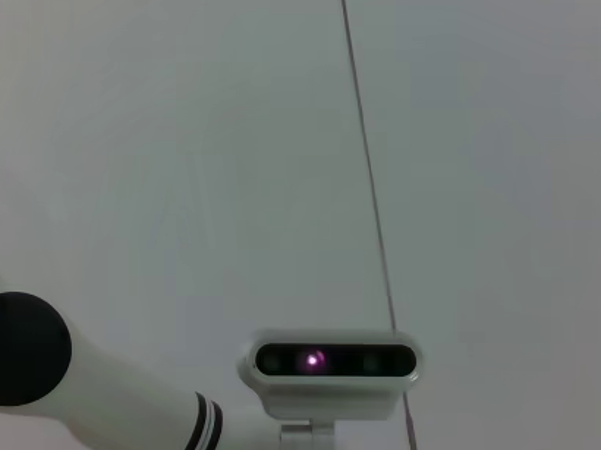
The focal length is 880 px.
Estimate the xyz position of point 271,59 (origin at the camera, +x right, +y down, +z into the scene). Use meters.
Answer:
(-0.027, -0.154, 0.822)

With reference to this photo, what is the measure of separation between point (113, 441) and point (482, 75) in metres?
0.506

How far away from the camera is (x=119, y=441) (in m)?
0.483

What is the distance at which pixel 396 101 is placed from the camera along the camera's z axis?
2.704ft

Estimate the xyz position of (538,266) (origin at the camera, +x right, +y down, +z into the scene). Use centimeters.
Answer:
(21.7, 3.8, 81.8)

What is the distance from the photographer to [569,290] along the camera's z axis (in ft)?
2.680

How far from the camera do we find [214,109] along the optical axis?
2.686 ft

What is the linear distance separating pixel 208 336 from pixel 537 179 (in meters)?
0.333

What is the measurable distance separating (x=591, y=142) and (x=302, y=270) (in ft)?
0.947

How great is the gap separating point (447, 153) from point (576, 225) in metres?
0.134

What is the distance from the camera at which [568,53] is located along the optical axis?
0.826 m

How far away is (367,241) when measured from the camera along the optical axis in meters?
0.814

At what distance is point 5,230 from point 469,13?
47.2cm

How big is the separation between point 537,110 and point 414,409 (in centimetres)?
29.6

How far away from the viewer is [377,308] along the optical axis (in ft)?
2.661

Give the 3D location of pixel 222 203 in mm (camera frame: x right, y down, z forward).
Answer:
(-72, -20, 814)

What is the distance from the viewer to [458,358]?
2.664 ft

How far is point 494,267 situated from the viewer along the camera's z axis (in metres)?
0.817
